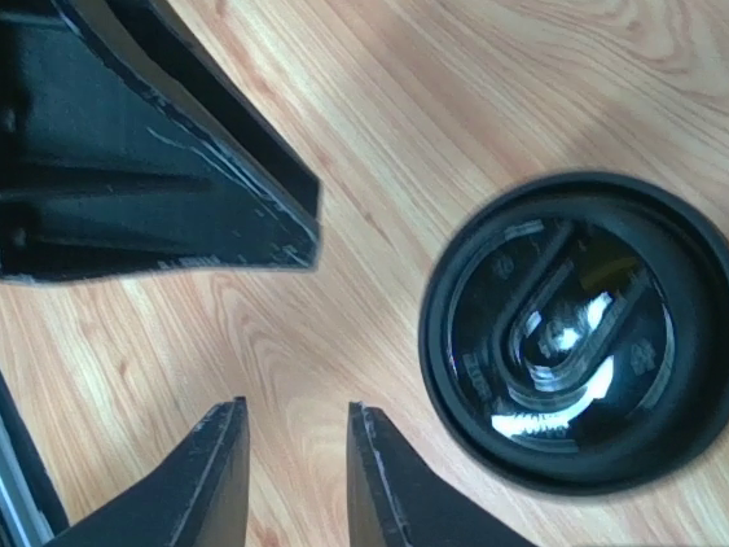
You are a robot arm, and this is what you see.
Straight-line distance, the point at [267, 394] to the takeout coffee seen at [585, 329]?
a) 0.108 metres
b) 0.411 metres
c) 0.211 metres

c

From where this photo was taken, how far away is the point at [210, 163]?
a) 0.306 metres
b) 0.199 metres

b

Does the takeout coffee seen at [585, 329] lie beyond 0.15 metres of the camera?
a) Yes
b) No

a

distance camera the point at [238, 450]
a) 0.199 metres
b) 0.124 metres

b

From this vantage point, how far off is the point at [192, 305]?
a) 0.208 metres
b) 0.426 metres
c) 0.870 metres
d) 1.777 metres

b

